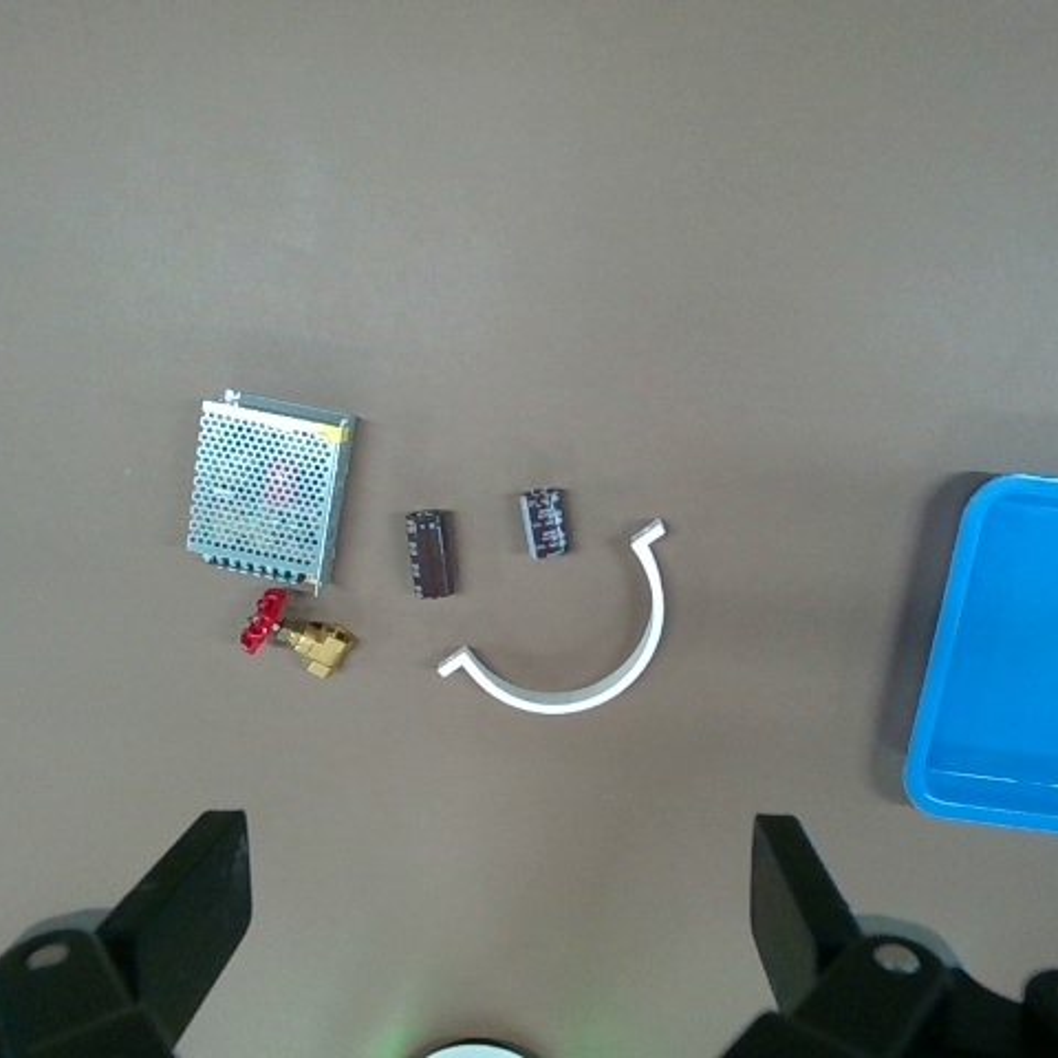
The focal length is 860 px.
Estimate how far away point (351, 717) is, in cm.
67.2
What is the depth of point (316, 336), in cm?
61.3
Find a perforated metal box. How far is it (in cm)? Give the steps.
Position in the image: (274, 457)
Edges: (194, 479), (340, 501)
Size in pixels = sqrt((340 - 194)^2 + (501 - 479)^2) = 148 px
Real size: about 10.5 cm
Distance from the camera = focal length * real size / size in pixels = 860 * 10.5 / 148 = 61.0 cm
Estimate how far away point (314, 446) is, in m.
0.593
